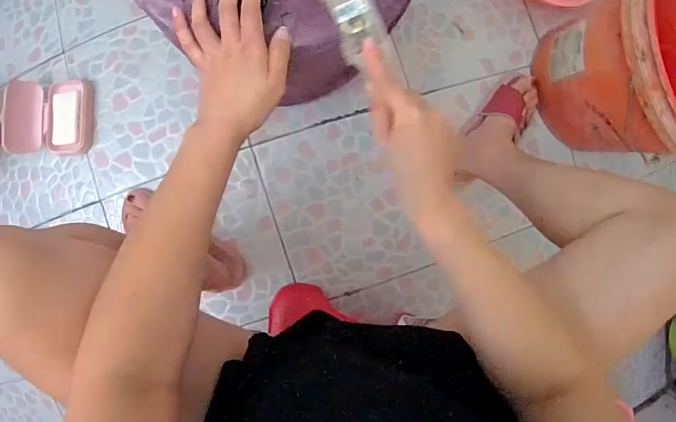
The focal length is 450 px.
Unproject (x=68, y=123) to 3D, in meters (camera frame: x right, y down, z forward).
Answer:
(-0.472, -0.150, 0.664)

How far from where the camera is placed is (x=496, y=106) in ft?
2.404

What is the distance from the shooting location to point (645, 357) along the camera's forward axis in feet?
2.758

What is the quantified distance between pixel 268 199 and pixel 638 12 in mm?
642

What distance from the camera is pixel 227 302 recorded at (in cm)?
75.3

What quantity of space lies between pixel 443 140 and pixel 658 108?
33.8 centimetres

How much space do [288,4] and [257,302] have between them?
520 millimetres

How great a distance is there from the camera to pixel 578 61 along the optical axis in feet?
2.025

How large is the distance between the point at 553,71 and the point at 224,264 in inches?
25.64

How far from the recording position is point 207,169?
347 millimetres

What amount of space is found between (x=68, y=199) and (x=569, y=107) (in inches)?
35.50

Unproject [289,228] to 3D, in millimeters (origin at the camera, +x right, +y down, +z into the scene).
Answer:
(-84, 29, 760)

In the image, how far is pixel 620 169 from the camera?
78.5 cm

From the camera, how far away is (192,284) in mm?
318

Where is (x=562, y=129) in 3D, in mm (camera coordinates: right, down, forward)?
(423, -151, 752)

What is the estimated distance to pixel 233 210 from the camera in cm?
74.6

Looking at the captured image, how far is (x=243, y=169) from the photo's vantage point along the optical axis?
2.445 ft

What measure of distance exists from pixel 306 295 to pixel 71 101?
1.754 feet
